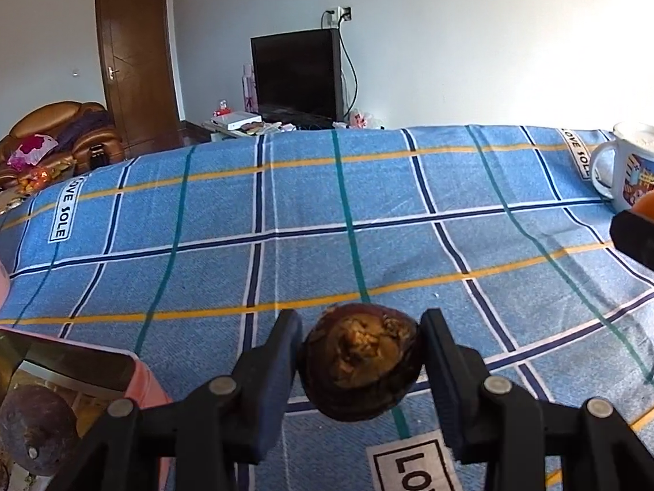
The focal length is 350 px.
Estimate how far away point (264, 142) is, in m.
0.35
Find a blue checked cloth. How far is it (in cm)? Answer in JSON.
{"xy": [312, 250], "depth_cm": 28.3}
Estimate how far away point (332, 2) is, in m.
1.51
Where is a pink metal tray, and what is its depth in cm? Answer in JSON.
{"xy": [145, 385], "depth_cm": 12.7}
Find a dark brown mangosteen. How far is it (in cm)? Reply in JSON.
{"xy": [362, 363], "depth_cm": 9.6}
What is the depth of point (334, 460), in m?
0.14
